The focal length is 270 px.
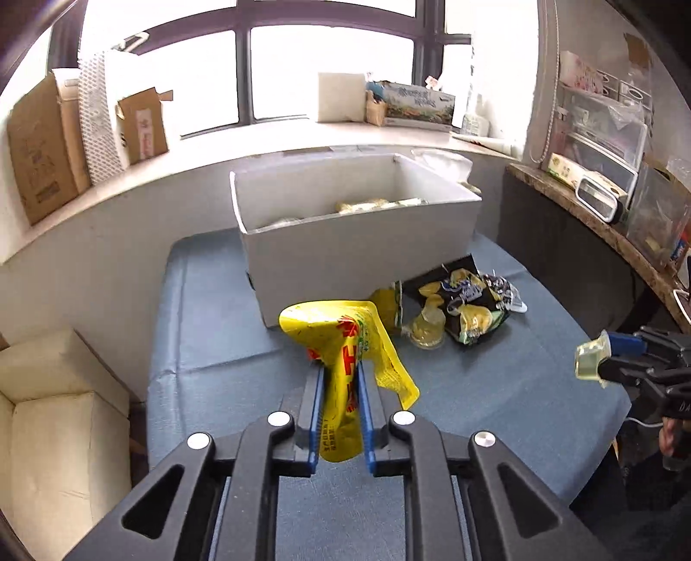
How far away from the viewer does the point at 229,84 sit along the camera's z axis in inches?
25.30

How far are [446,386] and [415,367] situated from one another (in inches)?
1.51

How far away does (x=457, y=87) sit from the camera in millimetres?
706

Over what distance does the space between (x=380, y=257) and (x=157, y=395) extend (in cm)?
28.4

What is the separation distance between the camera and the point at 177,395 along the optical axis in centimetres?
22.0

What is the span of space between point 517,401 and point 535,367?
0.062m

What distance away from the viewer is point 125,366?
562mm

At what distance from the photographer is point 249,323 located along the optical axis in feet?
0.963

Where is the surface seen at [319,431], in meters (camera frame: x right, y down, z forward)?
(-0.007, 0.046, 0.084)

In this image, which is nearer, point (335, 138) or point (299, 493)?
point (299, 493)

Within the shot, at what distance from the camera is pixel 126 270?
0.412 m

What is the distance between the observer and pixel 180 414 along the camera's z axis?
20.6cm

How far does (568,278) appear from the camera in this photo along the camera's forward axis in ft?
3.161

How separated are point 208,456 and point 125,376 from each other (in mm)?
832

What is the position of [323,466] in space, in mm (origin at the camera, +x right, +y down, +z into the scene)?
(-14, 137, 186)

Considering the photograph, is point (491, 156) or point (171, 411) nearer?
point (171, 411)

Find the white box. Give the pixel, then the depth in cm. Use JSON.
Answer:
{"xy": [345, 255], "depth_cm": 26.2}

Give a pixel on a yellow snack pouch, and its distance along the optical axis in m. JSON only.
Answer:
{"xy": [341, 345], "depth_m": 0.118}

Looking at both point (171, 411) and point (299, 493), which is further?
point (171, 411)
